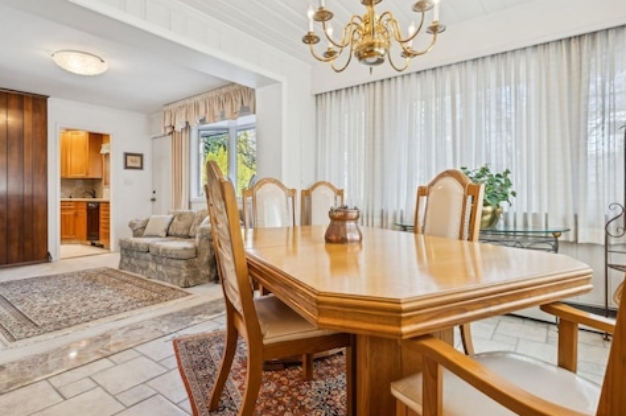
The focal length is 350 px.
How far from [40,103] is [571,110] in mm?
6758

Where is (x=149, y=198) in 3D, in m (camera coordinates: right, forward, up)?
(-3.20, 6.77, 0.20)

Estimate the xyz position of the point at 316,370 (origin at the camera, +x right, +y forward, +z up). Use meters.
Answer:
(0.02, 2.07, -0.93)

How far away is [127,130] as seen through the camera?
6.40m

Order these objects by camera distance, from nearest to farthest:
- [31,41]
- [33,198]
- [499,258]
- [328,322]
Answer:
[328,322], [499,258], [31,41], [33,198]

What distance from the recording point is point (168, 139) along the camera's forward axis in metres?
6.49

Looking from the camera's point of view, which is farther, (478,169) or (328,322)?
(478,169)

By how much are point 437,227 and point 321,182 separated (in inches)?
52.6

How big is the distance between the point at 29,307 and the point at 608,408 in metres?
4.00

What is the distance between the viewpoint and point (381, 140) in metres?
3.89

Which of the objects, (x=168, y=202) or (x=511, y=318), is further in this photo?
(x=168, y=202)

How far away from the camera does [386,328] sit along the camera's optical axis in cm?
81

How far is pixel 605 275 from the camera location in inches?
104

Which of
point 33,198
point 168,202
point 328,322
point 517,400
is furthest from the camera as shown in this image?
point 168,202

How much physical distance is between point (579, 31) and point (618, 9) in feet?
0.80

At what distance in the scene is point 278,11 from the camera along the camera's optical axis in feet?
9.67

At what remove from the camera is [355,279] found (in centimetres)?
99

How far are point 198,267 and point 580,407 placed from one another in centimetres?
369

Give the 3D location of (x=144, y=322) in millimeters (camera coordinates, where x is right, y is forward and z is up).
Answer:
(-1327, 2770, -894)

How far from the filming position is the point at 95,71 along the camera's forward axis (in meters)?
3.75

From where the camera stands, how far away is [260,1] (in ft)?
9.14

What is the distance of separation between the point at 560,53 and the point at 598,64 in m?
0.28
